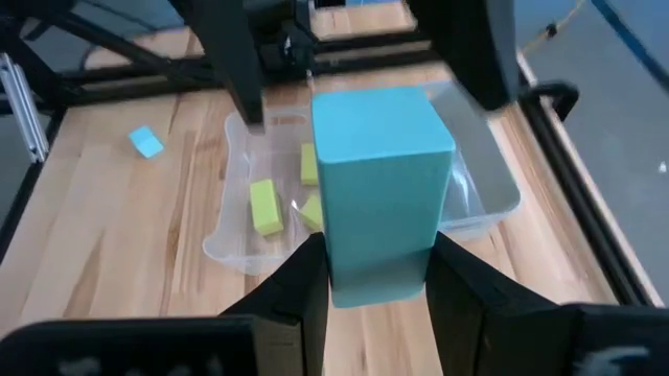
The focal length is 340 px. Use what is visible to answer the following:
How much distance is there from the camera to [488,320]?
63 mm

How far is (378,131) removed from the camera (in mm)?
78

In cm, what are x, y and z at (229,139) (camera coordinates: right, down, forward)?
(-14.8, -6.5, 44.8)

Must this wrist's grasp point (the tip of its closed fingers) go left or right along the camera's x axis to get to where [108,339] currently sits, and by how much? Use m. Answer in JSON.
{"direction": "left", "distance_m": 0.035}

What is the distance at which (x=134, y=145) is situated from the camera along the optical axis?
1.589 feet

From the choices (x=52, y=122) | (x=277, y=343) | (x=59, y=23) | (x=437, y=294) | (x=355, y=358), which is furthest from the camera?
(x=52, y=122)

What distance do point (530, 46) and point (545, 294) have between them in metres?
1.912

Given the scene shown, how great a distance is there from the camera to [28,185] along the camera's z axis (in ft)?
1.617

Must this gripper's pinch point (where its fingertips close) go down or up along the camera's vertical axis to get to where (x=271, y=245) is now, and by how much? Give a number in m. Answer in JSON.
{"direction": "down", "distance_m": 0.052}

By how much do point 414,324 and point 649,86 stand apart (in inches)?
79.95

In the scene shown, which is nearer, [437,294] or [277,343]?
[277,343]

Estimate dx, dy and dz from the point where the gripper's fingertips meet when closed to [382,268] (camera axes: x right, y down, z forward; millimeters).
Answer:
(1, 5, -11)

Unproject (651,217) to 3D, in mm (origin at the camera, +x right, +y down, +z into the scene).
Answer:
(1205, 113, 1307)

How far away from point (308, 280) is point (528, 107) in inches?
20.52

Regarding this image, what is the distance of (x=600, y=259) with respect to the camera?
1.251 ft

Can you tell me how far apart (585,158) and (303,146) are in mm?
1495

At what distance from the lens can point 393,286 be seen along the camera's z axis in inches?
4.13

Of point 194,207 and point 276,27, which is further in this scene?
point 276,27

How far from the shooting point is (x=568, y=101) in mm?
487

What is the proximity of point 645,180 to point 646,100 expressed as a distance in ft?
1.583

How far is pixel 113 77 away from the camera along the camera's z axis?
0.587m

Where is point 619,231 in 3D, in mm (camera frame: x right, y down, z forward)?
(327, 50, 395)

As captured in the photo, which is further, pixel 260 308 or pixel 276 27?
pixel 276 27

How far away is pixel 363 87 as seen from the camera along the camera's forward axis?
55.0 centimetres

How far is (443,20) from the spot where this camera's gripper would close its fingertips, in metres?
0.077

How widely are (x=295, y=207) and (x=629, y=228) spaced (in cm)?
144.4

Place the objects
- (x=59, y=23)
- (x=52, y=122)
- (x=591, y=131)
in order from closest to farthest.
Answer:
(x=59, y=23) < (x=52, y=122) < (x=591, y=131)
